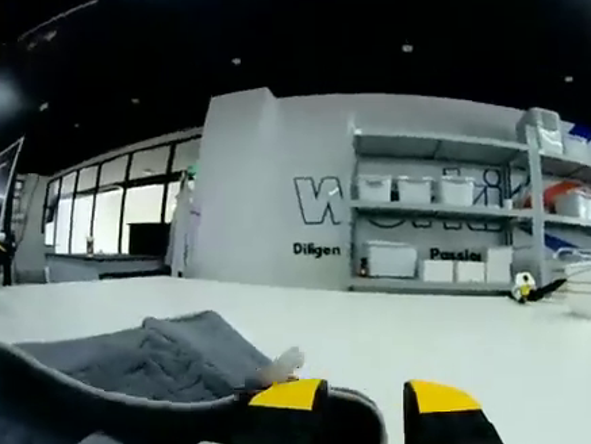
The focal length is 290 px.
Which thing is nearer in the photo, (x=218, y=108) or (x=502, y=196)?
(x=502, y=196)

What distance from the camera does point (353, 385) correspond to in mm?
237

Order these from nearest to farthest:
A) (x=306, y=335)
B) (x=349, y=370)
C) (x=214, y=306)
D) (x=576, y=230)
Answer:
(x=349, y=370), (x=306, y=335), (x=214, y=306), (x=576, y=230)

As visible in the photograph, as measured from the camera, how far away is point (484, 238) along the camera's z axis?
2.239 m

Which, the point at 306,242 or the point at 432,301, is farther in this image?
the point at 306,242

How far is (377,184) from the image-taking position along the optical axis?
7.039 ft

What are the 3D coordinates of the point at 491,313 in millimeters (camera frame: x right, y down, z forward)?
(446, 208, 525)

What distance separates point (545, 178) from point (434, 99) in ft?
4.716

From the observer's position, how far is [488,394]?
178 mm

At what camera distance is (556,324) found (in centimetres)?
35.9

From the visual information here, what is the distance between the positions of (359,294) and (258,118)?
245.5 centimetres

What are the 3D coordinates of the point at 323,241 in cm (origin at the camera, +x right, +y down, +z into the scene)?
(26.7, 18.4, 268.7)

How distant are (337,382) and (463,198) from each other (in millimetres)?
2044

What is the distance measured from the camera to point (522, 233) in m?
2.078

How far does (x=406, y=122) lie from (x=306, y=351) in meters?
2.768

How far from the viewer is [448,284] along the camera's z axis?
5.919ft

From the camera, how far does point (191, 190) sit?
2.920 m

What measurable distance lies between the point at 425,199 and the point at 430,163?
0.639m

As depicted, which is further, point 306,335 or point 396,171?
point 396,171

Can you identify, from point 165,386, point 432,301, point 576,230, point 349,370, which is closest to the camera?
point 165,386

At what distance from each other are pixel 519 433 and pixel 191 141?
4.389 metres

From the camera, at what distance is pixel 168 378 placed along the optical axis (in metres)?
0.176

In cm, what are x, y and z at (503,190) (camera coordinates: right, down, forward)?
(196.7, -36.4, 223.1)
